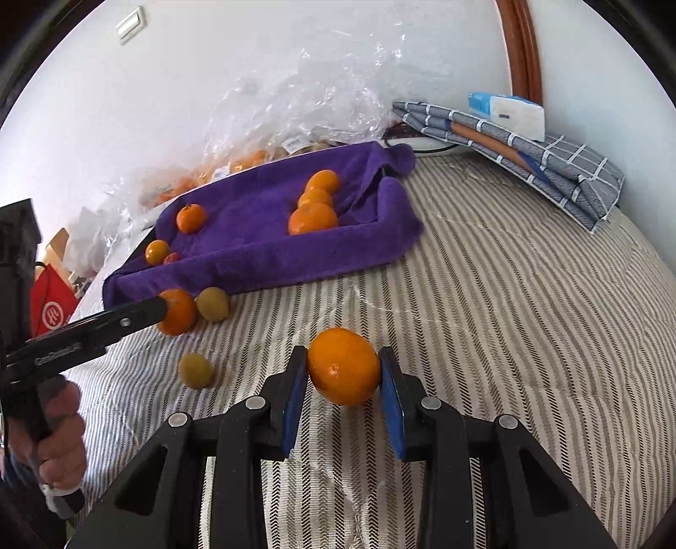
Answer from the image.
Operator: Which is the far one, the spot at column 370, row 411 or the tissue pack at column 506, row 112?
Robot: the tissue pack at column 506, row 112
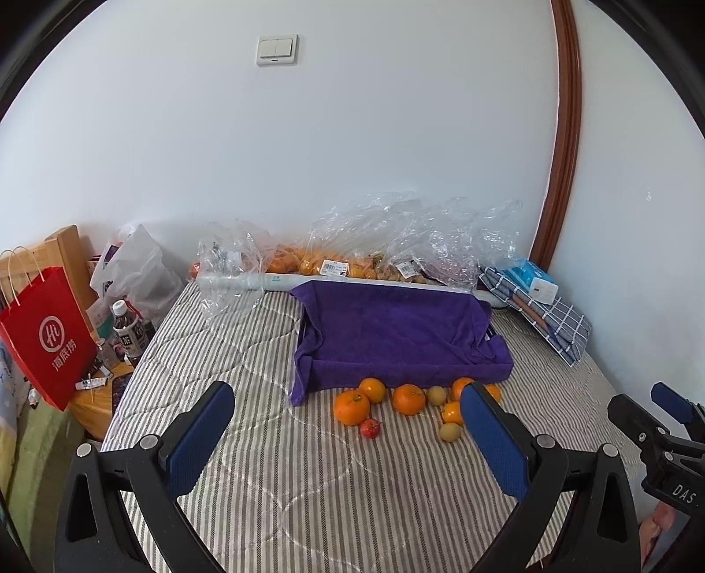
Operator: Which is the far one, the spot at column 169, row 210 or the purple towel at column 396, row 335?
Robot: the spot at column 169, row 210
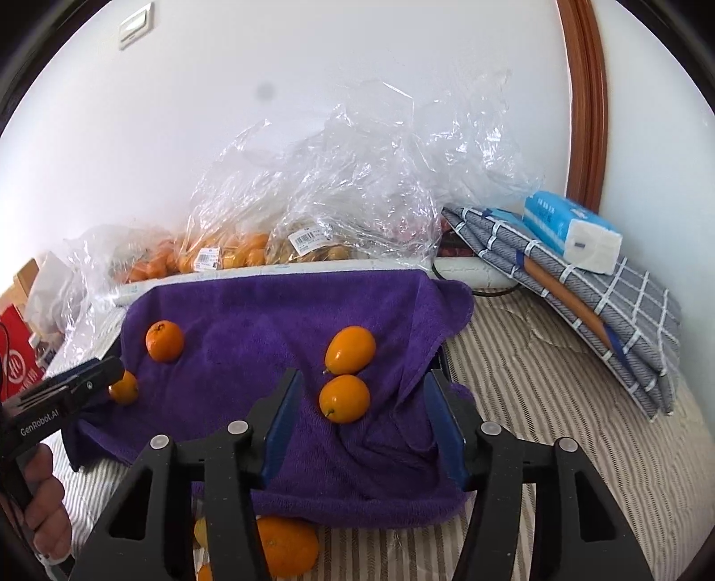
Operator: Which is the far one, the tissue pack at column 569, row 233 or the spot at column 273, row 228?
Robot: the spot at column 273, row 228
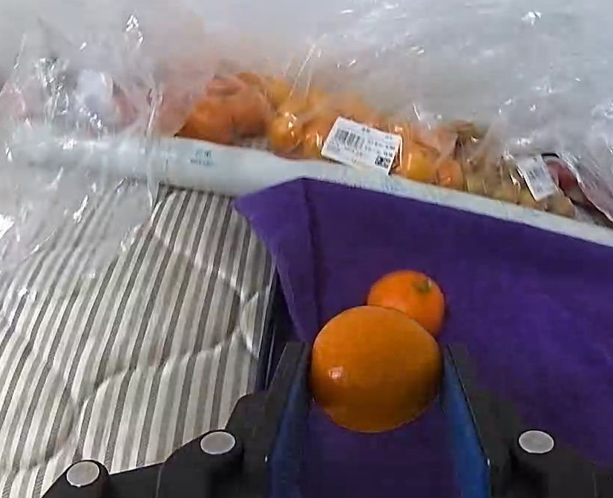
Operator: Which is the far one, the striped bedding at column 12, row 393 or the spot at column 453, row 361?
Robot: the striped bedding at column 12, row 393
